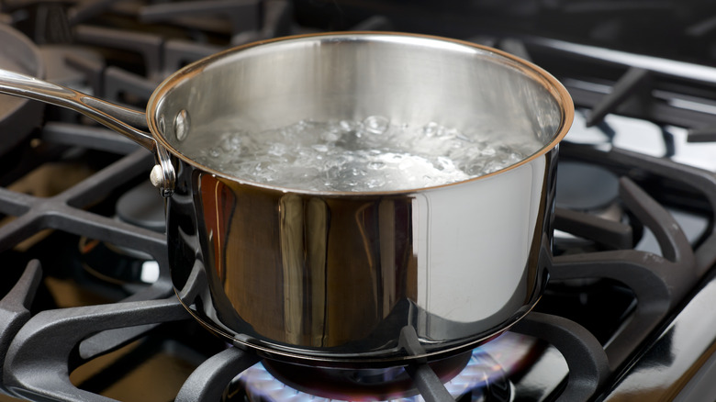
From the viewpoint of this shot, is the boiling water under 0.83m away? True or false? -> True.
From the viewpoint of this shot, is the spot at column 385, row 219 under 0.8m away? True or false? -> True.
From the viewpoint of this shot, is the spot at column 345, row 44 under 0.3m away? True or false? -> False.
From the viewpoint of this shot, is the spot at column 387, row 315 under 0.3m away? True or false? -> False.
From the viewpoint of this shot, is the spot at column 681, row 89 under 1m away? True or false? -> True.
How far is it from the boiling water at pixel column 352, row 154 over to the spot at column 385, row 219? Roughly is fine. -> 0.16m.
Between the spot at column 387, row 315 and the spot at column 345, row 44, how far is it? Roughly is fine. -> 0.18m.
